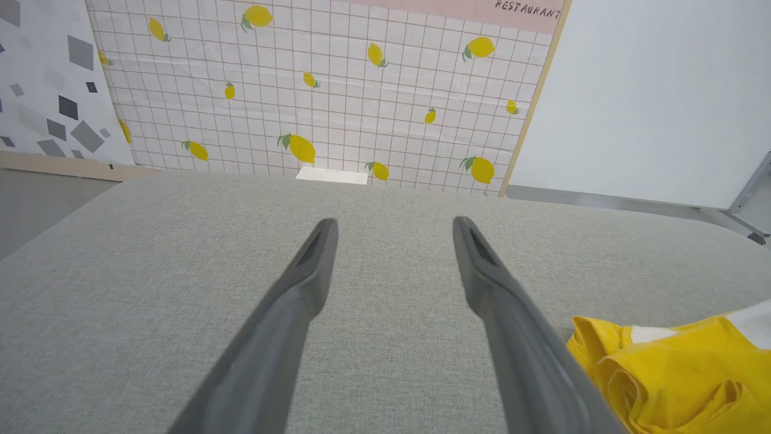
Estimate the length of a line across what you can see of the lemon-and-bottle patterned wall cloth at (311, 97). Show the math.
True size: about 125.9 cm
Endpoints: (112, 97), (532, 97)
Size in pixels = 532 - 112 = 420 px
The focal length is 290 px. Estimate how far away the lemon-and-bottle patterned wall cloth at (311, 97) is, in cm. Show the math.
Distance = focal length * true size / size in pixels = 290 * 125.9 / 420 = 86.9 cm
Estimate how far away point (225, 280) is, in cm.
26.1
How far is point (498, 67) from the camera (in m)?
0.811
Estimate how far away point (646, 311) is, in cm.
28.2
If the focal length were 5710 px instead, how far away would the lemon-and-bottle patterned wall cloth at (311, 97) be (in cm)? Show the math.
Distance = focal length * true size / size in pixels = 5710 * 125.9 / 420 = 1711.6 cm
